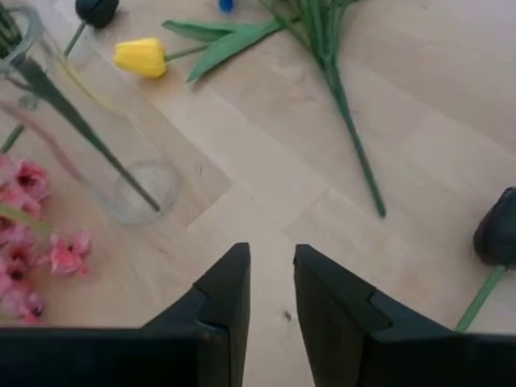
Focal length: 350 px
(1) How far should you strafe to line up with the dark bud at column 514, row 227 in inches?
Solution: right: 5.1
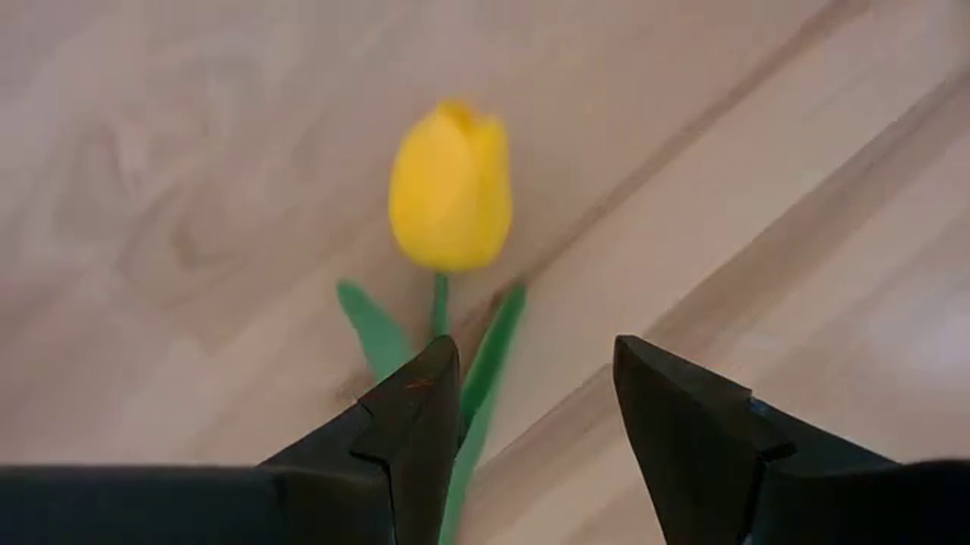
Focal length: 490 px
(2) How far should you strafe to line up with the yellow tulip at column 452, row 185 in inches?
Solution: left: 0.8
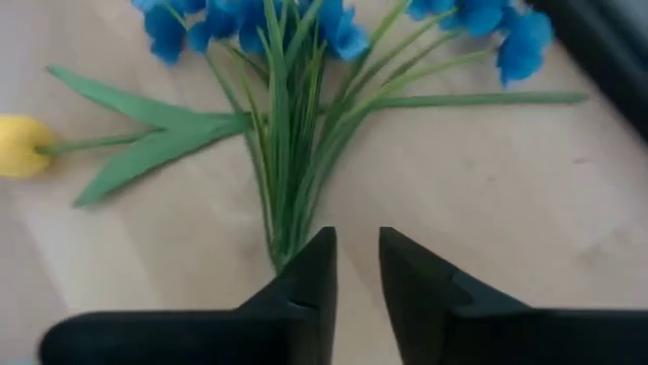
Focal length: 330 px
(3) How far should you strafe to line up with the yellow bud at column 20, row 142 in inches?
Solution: left: 6.4
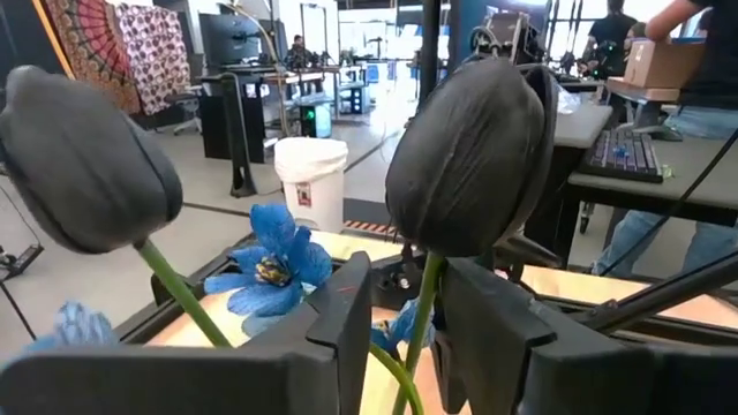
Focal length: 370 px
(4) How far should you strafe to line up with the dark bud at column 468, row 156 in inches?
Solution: right: 0.5
